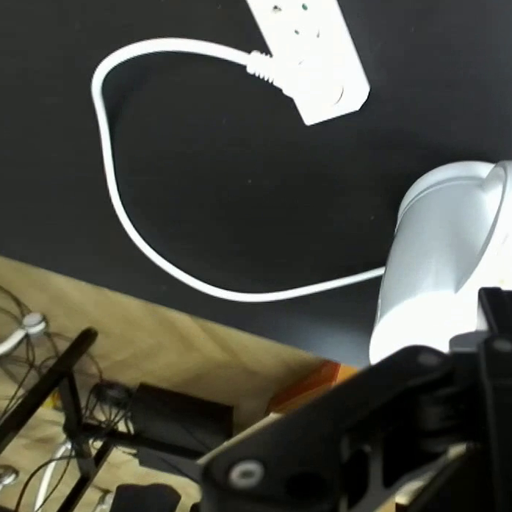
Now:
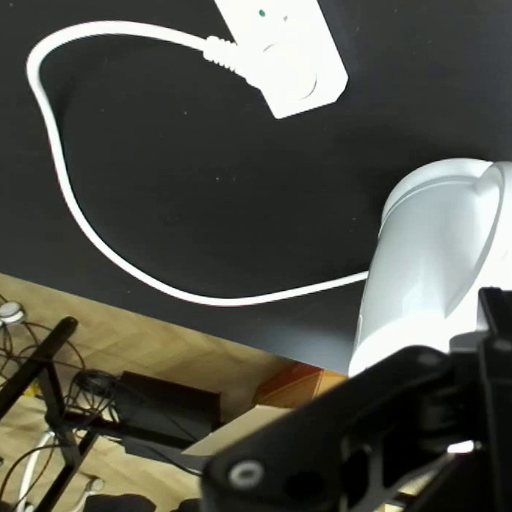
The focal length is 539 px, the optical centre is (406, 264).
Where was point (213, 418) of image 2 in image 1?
[226, 429]
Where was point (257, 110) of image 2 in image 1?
[289, 118]
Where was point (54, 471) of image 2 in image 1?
[68, 484]
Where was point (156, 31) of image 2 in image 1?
[207, 48]
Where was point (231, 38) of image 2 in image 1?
[268, 51]
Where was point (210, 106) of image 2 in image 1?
[246, 115]
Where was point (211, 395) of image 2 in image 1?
[225, 407]
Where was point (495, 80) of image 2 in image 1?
[500, 90]
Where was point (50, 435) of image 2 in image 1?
[66, 447]
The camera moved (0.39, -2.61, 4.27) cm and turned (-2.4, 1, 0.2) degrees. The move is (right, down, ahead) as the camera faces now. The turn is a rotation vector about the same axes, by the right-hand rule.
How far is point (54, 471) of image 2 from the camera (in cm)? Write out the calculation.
In image 1: (68, 484)
Lens distortion: small
With the camera's turn undone = (68, 484) rotated by (2.4, -1, -0.2) degrees = (61, 462)
Shift in y = 462 - 471 = -9 px, too small to triangulate
Depth by eye ≈ 223.0 cm
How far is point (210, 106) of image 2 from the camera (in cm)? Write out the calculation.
In image 1: (246, 115)
Lens distortion: small
With the camera's turn undone = (246, 115) rotated by (2.4, -1, -0.2) degrees = (233, 90)
Shift in x = 233 - 210 = 23 px
Pixels from centre = 233 - 406 = -173 px
Depth = (focal length * move right - pixels from centre * move ahead) / shift = (539 * 0.39 - (-173) * 4.27) / 23 = (210.21 - (-738.71)) / 23 = 948.92 / 23 = 41.3 cm
